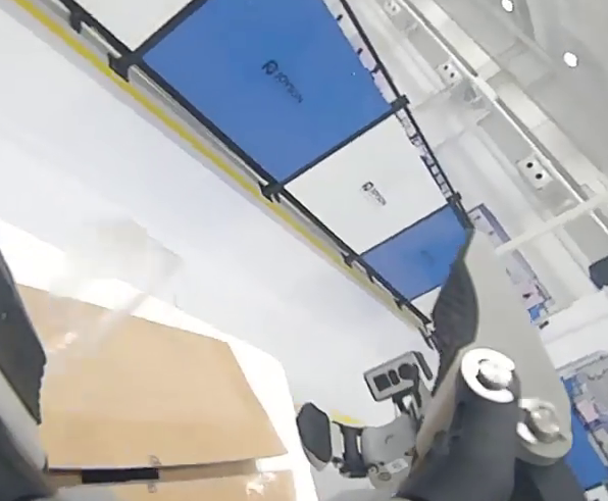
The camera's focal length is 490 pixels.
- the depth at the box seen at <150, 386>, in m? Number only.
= 0.331
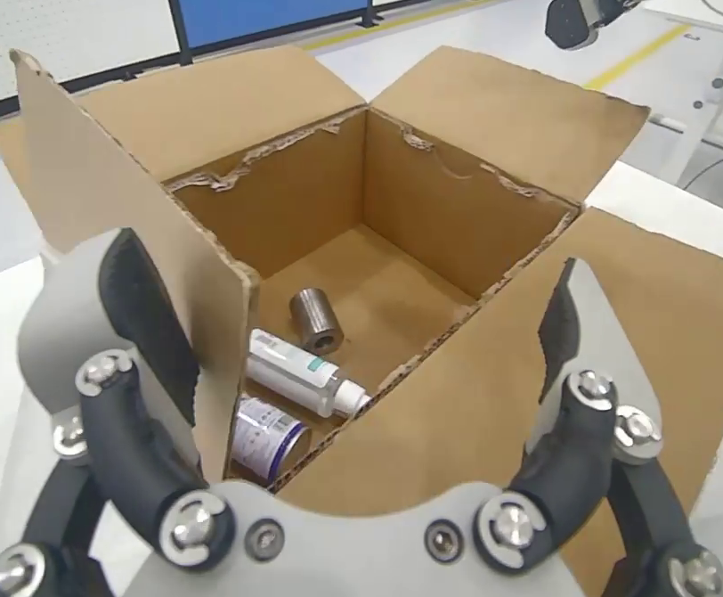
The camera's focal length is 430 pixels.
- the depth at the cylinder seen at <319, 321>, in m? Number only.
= 0.389
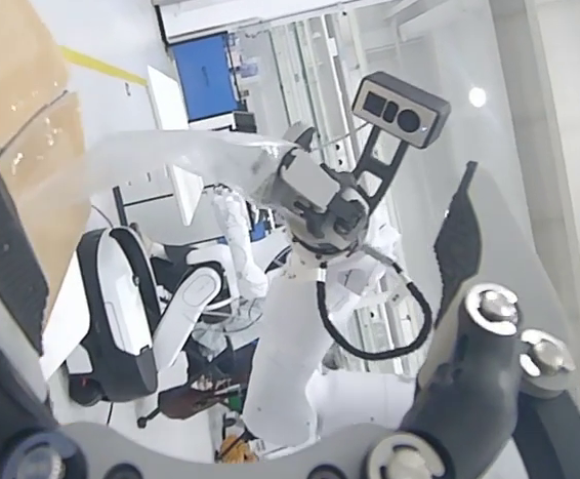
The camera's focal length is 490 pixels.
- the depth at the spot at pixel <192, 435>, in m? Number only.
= 4.164
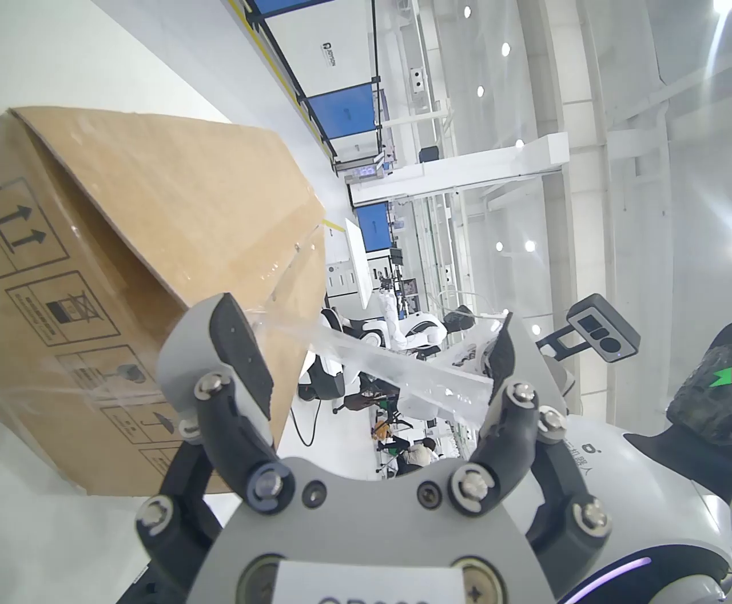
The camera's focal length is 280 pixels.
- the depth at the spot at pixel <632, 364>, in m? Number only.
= 5.336
